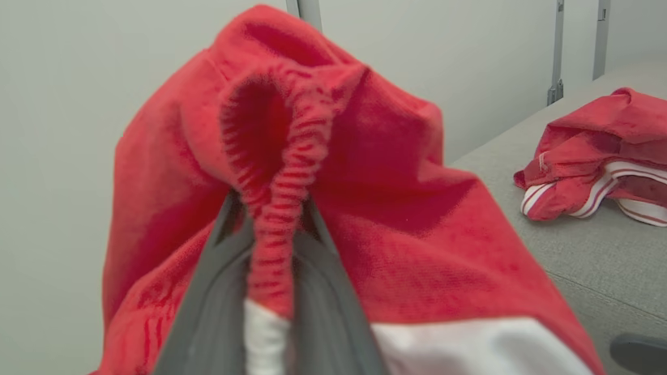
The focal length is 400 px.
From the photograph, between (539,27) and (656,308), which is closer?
(656,308)

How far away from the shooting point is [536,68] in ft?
4.504

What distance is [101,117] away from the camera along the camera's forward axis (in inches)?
19.58

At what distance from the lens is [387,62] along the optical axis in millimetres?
882

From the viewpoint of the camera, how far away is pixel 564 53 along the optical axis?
139.0 centimetres

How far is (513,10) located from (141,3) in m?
1.066

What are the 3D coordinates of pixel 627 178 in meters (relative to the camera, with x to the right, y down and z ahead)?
(0.322, -0.011, 0.474)

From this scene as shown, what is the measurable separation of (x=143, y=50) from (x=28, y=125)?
17.8 cm

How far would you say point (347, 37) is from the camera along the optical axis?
781 mm

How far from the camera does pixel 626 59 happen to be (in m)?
1.267

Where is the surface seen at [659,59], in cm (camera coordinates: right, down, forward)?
(91.1, -36.1, 118.3)

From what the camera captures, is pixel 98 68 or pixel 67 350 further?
pixel 67 350

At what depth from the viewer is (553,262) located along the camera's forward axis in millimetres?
466

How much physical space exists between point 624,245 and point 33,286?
27.85 inches

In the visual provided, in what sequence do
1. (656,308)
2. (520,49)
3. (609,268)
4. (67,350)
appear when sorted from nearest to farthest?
1. (656,308)
2. (609,268)
3. (67,350)
4. (520,49)

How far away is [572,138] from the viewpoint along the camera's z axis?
51.3 centimetres

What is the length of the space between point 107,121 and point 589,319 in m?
0.606

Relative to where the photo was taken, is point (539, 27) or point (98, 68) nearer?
point (98, 68)

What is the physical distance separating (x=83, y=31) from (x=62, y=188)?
20.8 cm

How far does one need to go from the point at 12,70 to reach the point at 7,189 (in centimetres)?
14.8

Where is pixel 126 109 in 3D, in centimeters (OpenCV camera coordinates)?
(-29.1, -10.9, 51.8)

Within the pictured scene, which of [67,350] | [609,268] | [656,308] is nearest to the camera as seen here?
[656,308]

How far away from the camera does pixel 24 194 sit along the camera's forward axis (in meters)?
0.454
